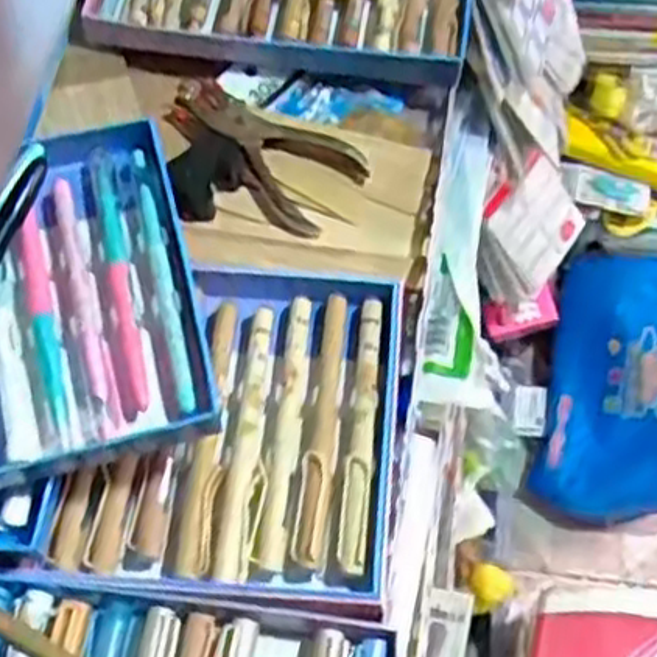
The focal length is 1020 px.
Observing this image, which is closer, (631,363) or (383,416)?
(383,416)

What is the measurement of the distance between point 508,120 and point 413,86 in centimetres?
25.7

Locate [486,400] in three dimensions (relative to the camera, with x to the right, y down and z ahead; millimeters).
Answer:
(118, 54, 763)

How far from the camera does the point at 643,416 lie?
1.251 meters

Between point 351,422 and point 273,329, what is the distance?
0.066 m

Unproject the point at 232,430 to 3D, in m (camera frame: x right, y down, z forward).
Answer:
(-0.047, 0.050, 0.498)

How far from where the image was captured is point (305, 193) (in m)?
0.591

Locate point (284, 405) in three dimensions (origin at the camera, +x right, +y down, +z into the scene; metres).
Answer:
(-0.022, 0.038, 0.498)

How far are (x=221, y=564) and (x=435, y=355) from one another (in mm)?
324

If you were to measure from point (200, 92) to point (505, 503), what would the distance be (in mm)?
783

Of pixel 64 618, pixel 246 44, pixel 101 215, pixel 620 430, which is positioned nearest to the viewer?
pixel 64 618

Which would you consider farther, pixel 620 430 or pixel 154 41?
pixel 620 430

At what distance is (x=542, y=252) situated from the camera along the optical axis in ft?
3.397

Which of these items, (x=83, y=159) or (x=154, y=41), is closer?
(x=83, y=159)

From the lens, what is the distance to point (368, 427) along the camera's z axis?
49.1 centimetres

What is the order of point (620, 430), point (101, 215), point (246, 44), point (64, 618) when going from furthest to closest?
point (620, 430), point (246, 44), point (101, 215), point (64, 618)

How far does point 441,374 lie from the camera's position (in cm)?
74.8

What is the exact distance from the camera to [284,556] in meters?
0.468

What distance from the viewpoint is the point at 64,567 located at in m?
0.466

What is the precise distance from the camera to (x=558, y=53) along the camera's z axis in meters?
0.876

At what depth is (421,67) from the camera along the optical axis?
24.17 inches

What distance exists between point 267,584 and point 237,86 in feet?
1.044

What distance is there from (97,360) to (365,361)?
5.23 inches
